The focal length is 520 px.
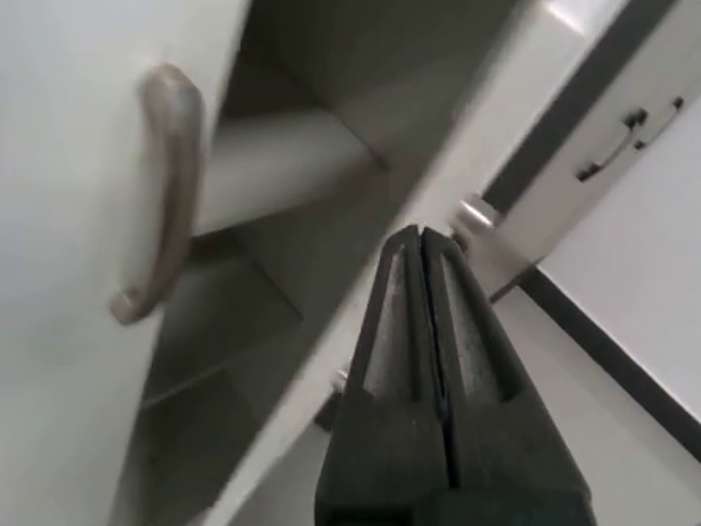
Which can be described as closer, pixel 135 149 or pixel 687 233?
pixel 135 149

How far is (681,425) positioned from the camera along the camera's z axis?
4.114ft

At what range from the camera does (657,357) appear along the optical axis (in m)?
1.25

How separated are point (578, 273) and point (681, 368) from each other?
13.16 inches

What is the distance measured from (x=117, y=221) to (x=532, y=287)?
1.37 meters

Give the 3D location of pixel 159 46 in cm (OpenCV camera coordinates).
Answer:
(-5.1, -5.8, 14.1)

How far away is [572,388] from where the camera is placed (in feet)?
4.14

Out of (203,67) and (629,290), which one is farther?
(629,290)

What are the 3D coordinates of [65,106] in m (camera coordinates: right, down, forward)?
(-0.069, -0.038, 0.128)

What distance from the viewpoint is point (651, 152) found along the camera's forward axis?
3.667ft

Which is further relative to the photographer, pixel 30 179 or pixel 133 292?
pixel 133 292

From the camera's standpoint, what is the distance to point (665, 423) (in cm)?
127.7

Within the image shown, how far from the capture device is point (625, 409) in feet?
4.23

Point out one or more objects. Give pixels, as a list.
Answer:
- handle [173, 189]
- shelf [287, 156]

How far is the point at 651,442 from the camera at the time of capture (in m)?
1.25

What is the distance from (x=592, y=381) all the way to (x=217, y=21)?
139.0 centimetres

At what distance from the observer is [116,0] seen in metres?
0.12

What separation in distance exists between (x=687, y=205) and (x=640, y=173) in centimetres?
12.3
